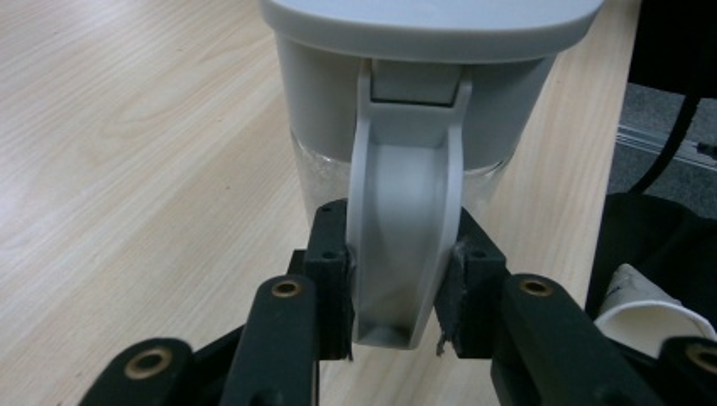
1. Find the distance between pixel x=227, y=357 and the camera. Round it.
7 cm.
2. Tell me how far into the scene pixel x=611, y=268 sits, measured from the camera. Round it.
26 cm.
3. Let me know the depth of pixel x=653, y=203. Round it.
29 cm.
